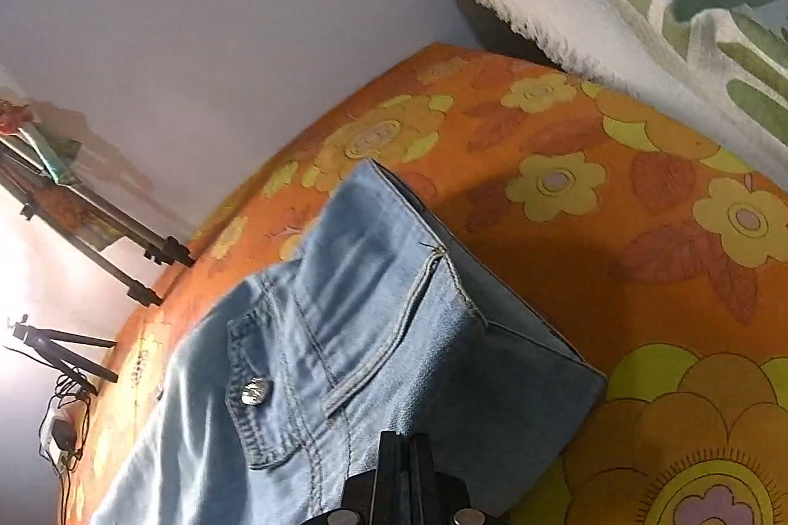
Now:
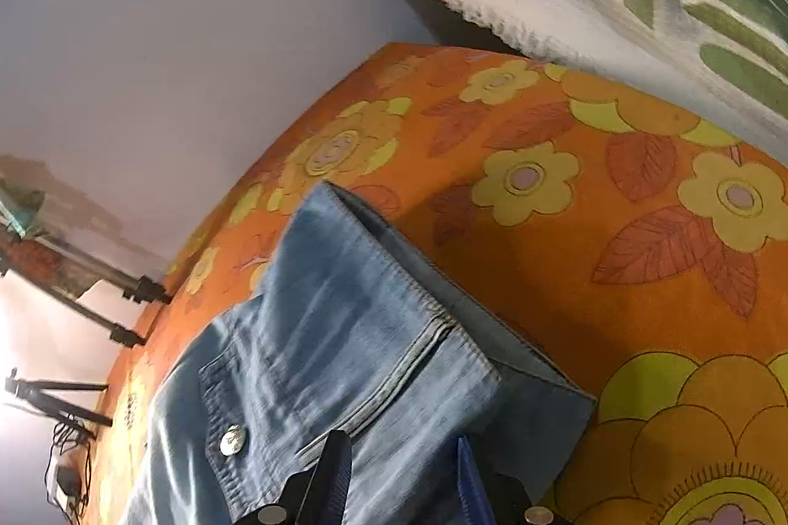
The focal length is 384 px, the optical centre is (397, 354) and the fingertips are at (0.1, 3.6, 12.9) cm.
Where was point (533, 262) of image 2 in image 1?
[557, 255]
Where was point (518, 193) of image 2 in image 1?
[548, 194]
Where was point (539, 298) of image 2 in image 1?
[560, 287]
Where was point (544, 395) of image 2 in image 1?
[562, 369]
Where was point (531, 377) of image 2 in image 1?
[551, 352]
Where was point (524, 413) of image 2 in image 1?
[543, 382]
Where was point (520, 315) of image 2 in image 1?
[542, 300]
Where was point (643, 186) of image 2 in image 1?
[662, 200]
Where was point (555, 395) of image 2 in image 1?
[571, 370]
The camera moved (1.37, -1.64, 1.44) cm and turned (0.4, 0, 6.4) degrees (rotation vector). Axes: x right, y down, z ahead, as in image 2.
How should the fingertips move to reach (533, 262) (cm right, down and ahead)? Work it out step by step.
Match in image 1: (557, 255)
Lens distortion: too large to triangulate
Estimated depth ≈ 17.5 cm
Right of the camera ≈ 6.7 cm
Down from the camera ≈ -4.5 cm
Offset = (right, down, depth) - fingertips = (6.7, -4.5, 17.5) - (0.1, 3.6, 12.9) = (6.6, -8.1, 4.6) cm
Between the fingers? no
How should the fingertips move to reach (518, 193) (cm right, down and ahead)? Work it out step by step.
Match in image 1: (548, 194)
Lens distortion: too large to triangulate
Estimated depth ≈ 19.4 cm
Right of the camera ≈ 6.8 cm
Down from the camera ≈ -9.0 cm
Offset = (right, down, depth) - fingertips = (6.8, -9.0, 19.4) - (0.1, 3.6, 12.9) = (6.7, -12.6, 6.5) cm
Between the fingers? no
